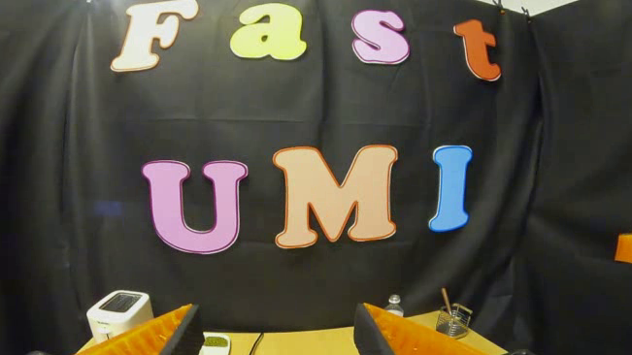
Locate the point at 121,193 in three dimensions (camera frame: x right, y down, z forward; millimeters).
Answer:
(-547, 56, 755)

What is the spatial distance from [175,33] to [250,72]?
11.66 inches

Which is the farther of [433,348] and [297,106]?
[297,106]

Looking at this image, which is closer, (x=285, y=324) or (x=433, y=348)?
(x=433, y=348)

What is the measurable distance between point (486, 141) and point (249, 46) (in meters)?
0.815

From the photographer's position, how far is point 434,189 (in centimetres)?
87.9

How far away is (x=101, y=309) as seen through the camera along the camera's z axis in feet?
1.839

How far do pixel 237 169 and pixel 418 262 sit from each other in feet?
2.048

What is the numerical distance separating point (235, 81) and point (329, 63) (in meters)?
0.274

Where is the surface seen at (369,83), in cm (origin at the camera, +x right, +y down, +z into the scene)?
(15.8, -30.2, 84.5)

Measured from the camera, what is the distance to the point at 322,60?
82.9 centimetres

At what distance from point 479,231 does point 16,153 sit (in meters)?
1.404

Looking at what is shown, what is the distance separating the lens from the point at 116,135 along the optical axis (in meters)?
0.750

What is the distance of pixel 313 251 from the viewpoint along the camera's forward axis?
2.736ft

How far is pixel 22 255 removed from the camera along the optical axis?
0.536 meters

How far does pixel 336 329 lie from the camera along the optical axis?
0.861 m

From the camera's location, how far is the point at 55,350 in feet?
1.800

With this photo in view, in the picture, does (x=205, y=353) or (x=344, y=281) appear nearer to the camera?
(x=205, y=353)

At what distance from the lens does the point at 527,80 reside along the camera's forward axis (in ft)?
2.938

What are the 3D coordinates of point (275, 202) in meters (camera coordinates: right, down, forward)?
(-0.107, 0.075, 0.814)

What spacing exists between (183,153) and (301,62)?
43.7cm
